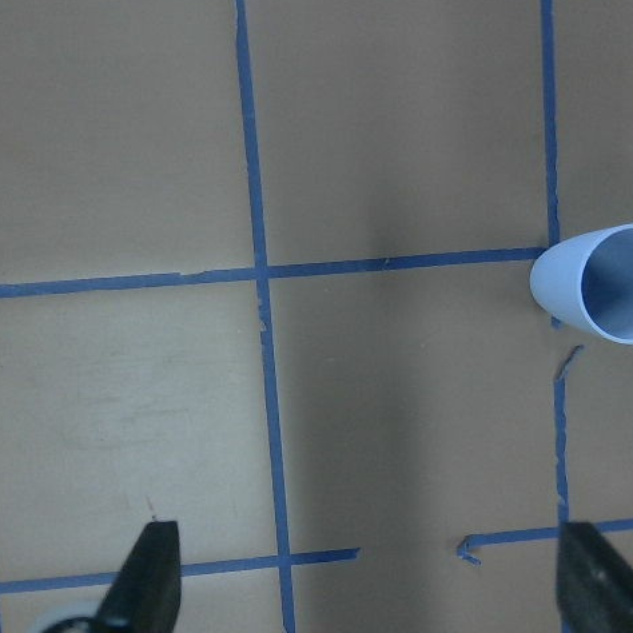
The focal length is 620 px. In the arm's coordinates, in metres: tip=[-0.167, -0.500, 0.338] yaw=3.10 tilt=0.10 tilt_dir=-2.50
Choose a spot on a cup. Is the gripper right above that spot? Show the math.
Cup: at (613, 282)
Spot straight below the gripper: (302, 365)
Error right in the picture ≈ 0.245 m
Error up in the picture ≈ 0.062 m
Picture right, in the arm's axes = (cos(yaw), sin(yaw)) = (cos(3.10), sin(3.10)) = (-0.999, 0.042)
Picture up, in the arm's axes = (-sin(yaw), cos(yaw)) = (-0.042, -0.999)
Move = error right × picture right + error up × picture up = 0.245 × (-0.999, 0.042) + 0.062 × (-0.042, -0.999) = (-0.247, -0.052) m
Target = tip + move = (-0.167, -0.500) + (-0.247, -0.052) = (-0.414, -0.552) m
Distance to move = √((-0.247)² + (-0.052)²) = 0.252 m
Lined up (within 0.02 m)? 0.252 ≥ 0.02, so no
